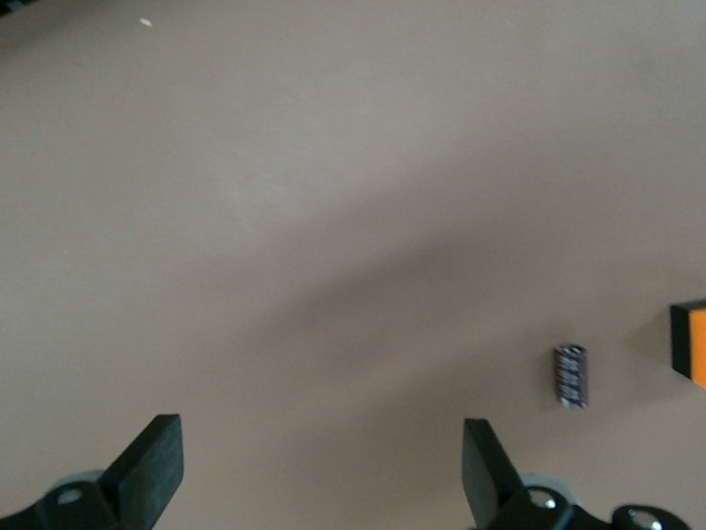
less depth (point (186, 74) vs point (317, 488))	point (186, 74)
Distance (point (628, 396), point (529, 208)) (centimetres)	24.4
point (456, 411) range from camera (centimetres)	53.1
